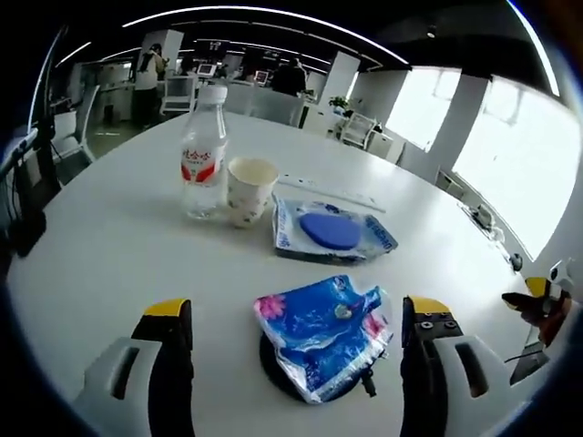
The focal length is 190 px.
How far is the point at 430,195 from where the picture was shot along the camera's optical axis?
2.631 ft

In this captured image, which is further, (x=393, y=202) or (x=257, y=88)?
(x=257, y=88)

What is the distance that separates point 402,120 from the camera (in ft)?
10.53

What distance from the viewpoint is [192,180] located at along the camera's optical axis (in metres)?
0.20

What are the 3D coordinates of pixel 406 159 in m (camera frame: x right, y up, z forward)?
(0.816, 0.422, 1.221)

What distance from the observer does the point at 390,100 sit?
11.798 feet

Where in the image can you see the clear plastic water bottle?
(204, 150)

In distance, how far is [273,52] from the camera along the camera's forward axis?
226.5 cm

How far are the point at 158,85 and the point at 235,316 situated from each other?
322.2 centimetres

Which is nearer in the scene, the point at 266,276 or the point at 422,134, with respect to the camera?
the point at 266,276

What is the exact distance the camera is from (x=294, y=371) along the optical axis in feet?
0.36

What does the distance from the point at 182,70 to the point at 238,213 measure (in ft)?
10.24

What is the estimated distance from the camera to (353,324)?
0.512 feet

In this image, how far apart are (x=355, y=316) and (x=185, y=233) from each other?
224 millimetres

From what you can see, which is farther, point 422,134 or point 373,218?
point 422,134

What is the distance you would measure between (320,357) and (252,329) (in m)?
0.07

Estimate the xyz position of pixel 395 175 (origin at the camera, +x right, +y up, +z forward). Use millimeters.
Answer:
(463, 193, 803)

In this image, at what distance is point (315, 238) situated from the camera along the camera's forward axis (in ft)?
0.92
